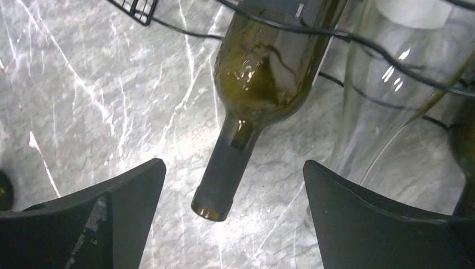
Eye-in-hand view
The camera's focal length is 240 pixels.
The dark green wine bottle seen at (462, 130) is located 0.186m from the end effector's fingertips.
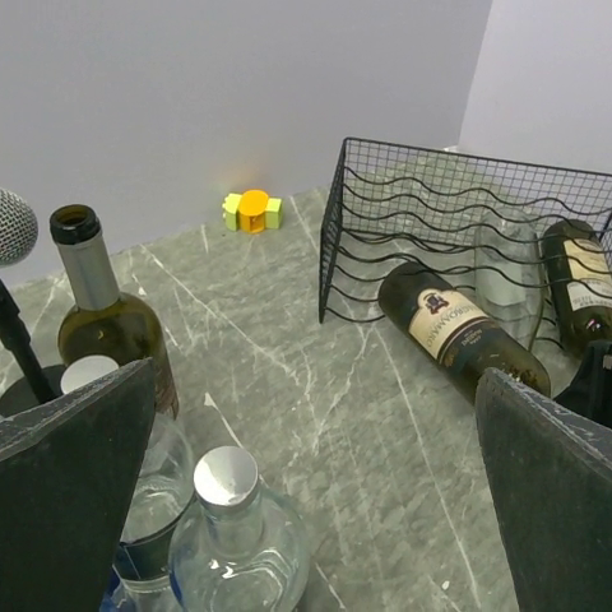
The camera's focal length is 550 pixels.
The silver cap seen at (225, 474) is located 0.155m from the end effector's fingertips.
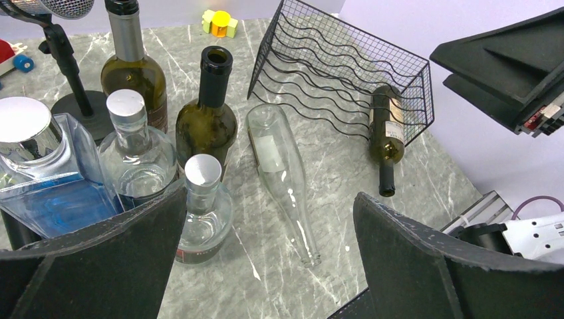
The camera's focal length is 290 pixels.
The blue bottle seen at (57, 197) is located 0.161m from the end effector's fingertips.
